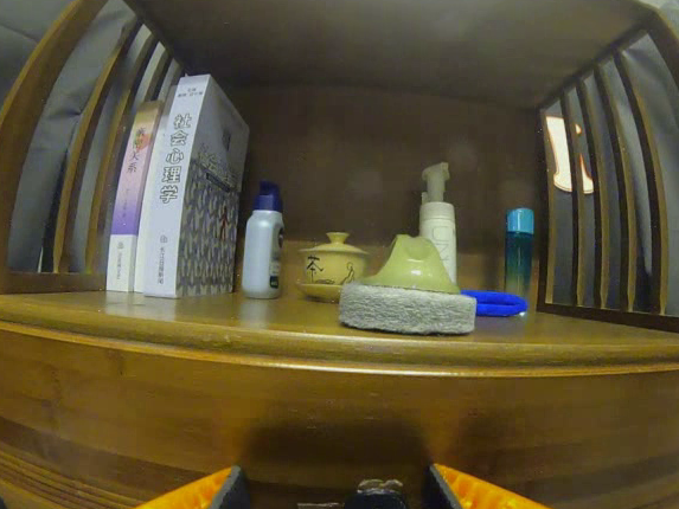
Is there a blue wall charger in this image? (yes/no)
no
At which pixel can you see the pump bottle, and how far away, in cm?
x=439, y=212, 43.9 cm
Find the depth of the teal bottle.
About 42.4 cm.
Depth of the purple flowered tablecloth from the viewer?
I'd need a view that shows the purple flowered tablecloth, and this one doesn't.
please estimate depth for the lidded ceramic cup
Estimated at 38.9 cm.
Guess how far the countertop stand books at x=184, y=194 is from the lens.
31.4 cm or so.
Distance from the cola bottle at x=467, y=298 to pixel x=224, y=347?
The camera can't see the cola bottle from here.
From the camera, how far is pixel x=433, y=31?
Approximately 37.9 cm.
